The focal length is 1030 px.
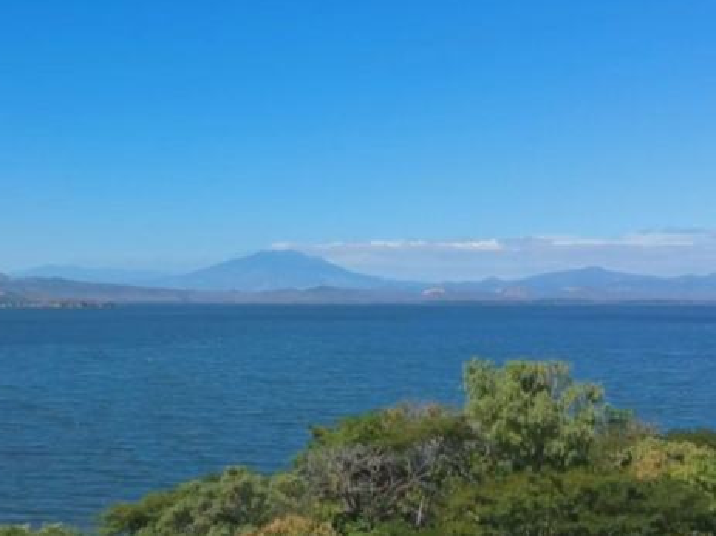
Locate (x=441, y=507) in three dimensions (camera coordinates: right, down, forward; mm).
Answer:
(2253, 6483, 27976)

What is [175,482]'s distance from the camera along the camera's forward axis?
1923 inches

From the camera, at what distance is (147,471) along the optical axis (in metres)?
51.4

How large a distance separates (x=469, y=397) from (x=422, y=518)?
371cm

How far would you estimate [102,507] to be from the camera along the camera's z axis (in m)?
43.7

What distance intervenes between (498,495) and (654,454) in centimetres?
954

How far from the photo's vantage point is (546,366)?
29.2 metres

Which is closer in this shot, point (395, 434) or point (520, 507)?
point (520, 507)

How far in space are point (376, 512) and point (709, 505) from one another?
28.7 ft

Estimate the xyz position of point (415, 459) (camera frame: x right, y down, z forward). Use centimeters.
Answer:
(162, 546, 2944)

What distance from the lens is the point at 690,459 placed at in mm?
30902

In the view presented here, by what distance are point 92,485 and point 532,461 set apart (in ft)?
88.5

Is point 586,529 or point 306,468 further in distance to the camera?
point 306,468

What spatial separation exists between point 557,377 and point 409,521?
5805 mm

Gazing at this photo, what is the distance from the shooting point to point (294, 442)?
193ft

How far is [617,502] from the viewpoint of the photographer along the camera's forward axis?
23.5 metres

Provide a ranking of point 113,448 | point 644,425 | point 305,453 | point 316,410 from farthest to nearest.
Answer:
point 316,410
point 113,448
point 644,425
point 305,453

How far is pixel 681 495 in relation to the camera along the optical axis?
2474 centimetres

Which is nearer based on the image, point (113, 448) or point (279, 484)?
point (279, 484)

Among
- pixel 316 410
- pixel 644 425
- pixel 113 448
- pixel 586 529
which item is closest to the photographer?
pixel 586 529

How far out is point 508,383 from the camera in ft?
93.0

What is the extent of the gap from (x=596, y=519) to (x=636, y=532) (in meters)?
1.01

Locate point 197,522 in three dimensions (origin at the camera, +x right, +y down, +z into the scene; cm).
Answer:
(-431, 685, 2753)
